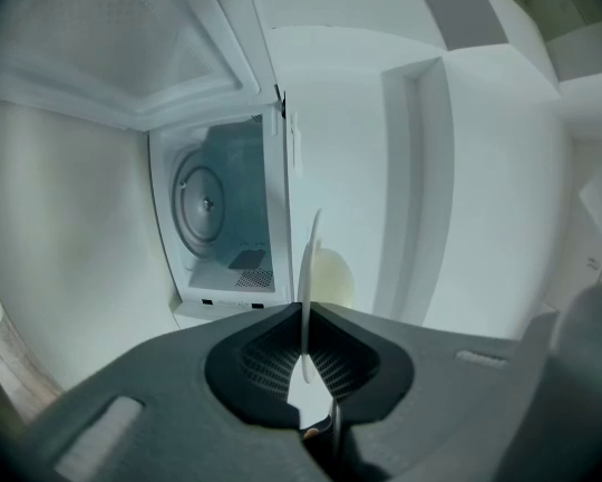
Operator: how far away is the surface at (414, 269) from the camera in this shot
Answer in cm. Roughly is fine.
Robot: 65 cm
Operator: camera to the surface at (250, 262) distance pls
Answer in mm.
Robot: 391 mm
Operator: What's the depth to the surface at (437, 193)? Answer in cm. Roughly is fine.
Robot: 46 cm
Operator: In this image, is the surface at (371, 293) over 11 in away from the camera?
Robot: Yes
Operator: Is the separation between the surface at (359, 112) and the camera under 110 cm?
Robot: Yes
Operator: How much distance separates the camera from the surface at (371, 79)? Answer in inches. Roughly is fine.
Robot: 16 in
